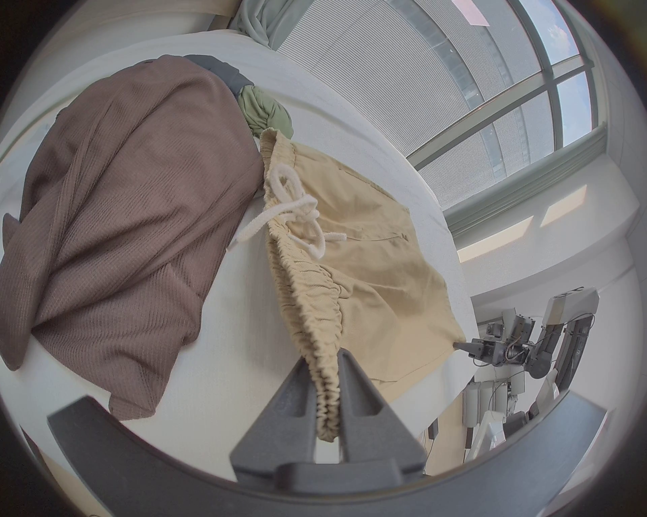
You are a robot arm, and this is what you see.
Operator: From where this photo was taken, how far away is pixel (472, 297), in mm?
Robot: From the lens, pixel (472, 297) is about 1526 mm away.
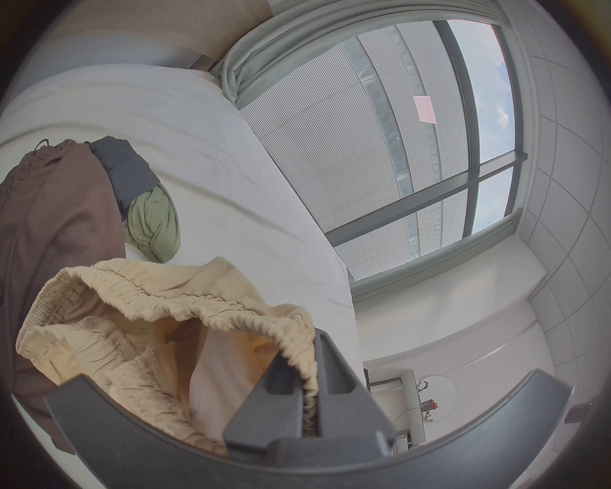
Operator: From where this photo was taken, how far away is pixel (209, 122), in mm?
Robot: From the lens, pixel (209, 122) is about 480 mm away.
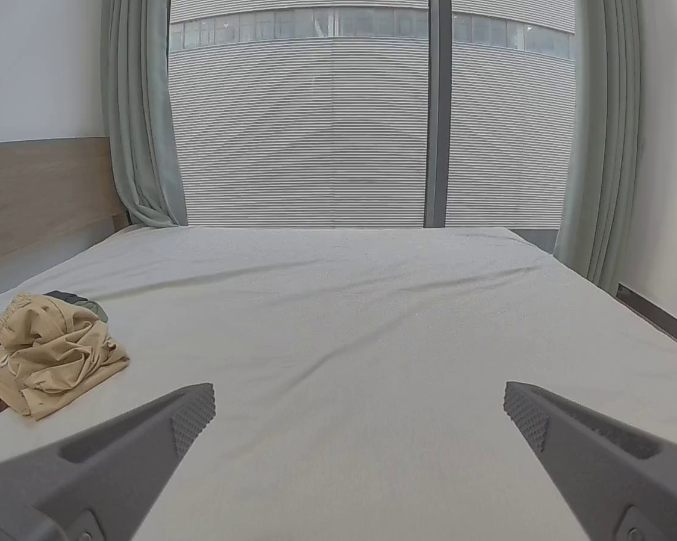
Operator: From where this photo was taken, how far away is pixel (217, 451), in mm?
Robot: From the lens, pixel (217, 451) is about 395 mm away.
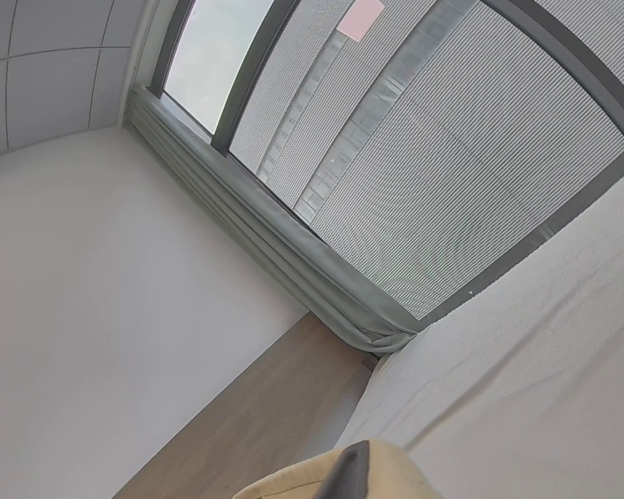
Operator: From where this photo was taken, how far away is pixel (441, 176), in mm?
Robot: From the lens, pixel (441, 176) is about 1131 mm away.
